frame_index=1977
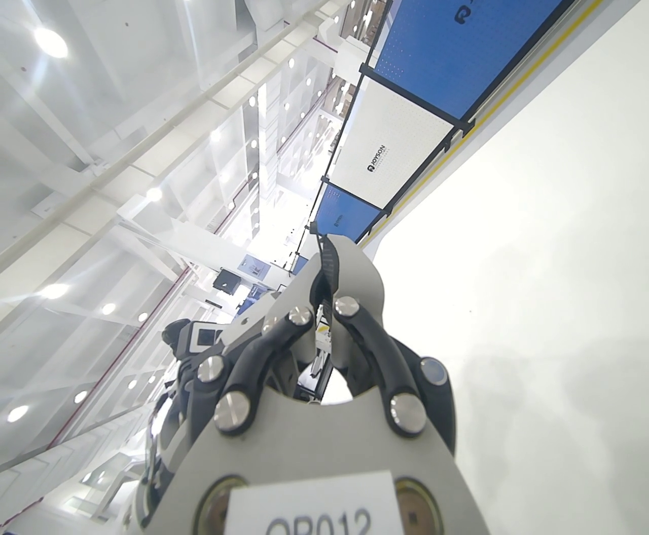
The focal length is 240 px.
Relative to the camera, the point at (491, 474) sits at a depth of 0.5ft.
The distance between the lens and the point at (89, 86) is 15.5ft.
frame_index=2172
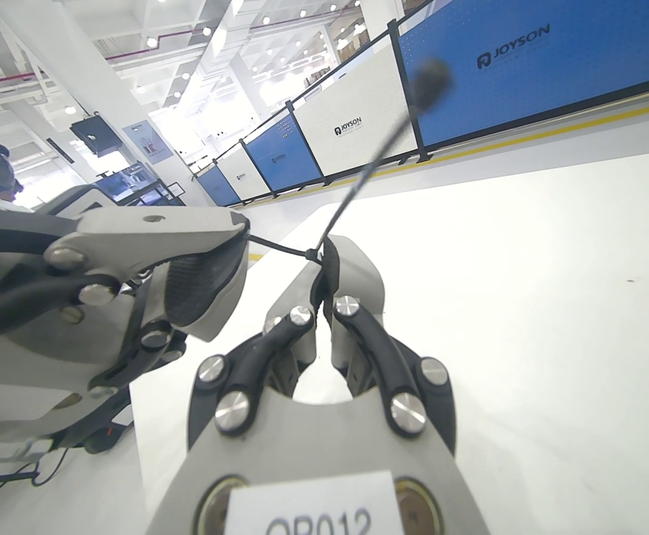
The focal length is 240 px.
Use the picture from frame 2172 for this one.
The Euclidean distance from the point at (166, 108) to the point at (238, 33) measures 8.4ft.
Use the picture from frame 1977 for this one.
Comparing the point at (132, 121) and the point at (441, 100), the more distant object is the point at (132, 121).
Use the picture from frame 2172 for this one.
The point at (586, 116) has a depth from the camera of 5.1ft.
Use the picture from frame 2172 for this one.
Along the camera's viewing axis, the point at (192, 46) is 17.9ft out.
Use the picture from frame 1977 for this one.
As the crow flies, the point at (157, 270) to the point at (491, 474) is 28.6ft.
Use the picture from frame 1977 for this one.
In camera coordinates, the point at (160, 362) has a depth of 25.0ft.
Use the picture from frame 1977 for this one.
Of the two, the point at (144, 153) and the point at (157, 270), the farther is the point at (157, 270).
